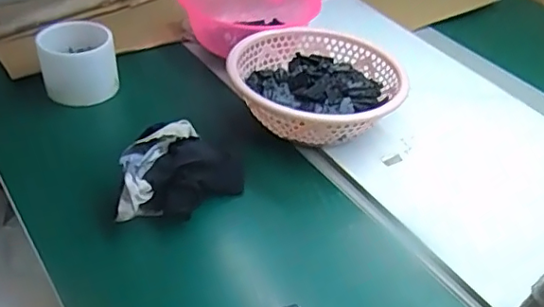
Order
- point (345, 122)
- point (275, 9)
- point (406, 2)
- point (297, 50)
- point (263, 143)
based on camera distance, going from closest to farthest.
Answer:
1. point (345, 122)
2. point (263, 143)
3. point (297, 50)
4. point (275, 9)
5. point (406, 2)

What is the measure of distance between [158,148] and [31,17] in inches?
16.91

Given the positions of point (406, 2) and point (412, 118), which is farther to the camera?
point (406, 2)

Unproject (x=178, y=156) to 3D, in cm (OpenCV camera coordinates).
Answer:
(-9.5, 0.3, 58.0)

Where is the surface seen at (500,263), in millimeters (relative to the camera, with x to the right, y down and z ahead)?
(266, 128, 645)

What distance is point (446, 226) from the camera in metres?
0.646

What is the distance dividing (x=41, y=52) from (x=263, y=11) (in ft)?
1.116

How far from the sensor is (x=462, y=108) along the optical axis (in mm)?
731

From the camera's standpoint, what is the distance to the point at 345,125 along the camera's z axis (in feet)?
1.946

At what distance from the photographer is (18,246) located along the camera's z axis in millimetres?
851

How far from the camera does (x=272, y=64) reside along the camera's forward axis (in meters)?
0.718

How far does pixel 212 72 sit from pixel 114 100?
133 millimetres

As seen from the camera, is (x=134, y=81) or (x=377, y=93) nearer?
(x=377, y=93)

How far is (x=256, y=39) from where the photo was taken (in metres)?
0.693

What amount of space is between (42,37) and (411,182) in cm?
46.7

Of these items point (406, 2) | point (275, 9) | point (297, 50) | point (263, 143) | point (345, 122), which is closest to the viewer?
point (345, 122)

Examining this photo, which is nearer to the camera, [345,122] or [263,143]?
[345,122]

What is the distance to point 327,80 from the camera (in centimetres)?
68.2

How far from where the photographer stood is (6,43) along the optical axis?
32.31 inches

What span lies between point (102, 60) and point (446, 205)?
446mm

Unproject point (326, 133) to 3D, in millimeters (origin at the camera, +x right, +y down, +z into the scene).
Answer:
(58, -21, 597)

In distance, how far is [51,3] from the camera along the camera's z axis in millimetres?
893

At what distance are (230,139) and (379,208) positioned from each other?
0.189m
